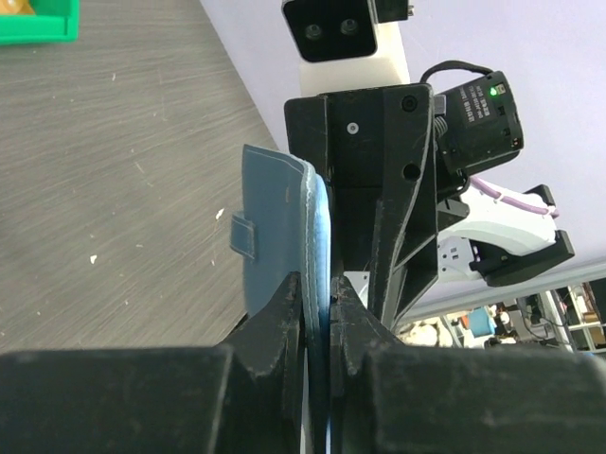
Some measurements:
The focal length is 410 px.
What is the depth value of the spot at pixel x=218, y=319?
595 millimeters

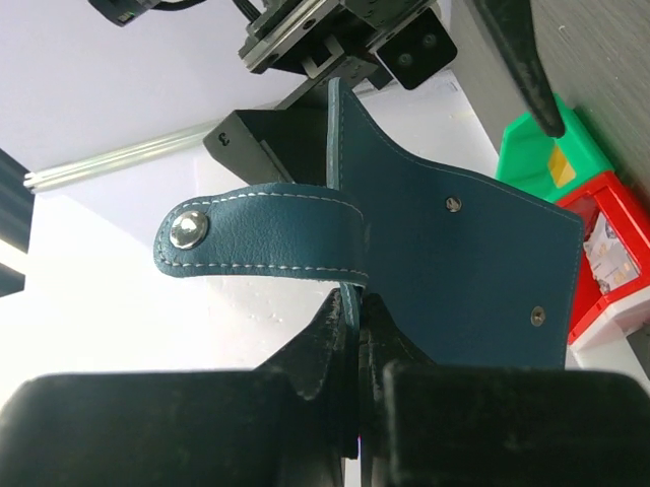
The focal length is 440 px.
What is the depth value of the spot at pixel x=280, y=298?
786 millimeters

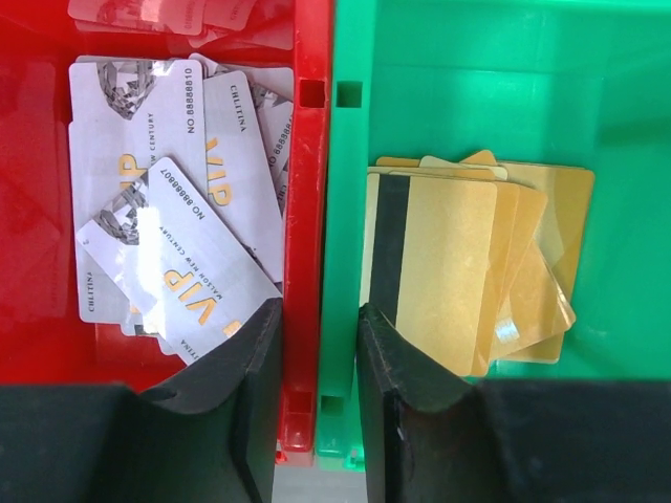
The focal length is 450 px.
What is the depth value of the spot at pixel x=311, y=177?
123 millimeters

